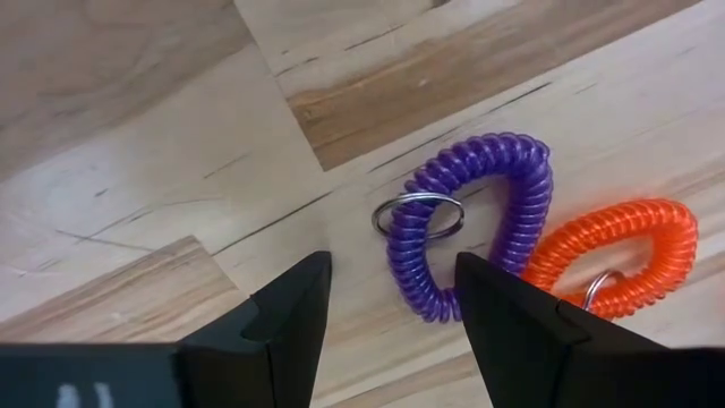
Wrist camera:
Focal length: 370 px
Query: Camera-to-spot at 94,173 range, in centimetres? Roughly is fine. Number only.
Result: 8
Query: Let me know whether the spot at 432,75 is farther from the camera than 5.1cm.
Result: Yes.
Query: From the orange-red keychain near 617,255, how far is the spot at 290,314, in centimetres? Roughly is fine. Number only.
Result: 10
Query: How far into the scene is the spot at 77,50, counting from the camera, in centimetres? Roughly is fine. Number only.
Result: 7
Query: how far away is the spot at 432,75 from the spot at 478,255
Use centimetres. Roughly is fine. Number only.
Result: 5
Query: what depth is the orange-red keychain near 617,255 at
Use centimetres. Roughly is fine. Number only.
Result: 11
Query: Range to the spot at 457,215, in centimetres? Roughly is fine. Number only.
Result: 10
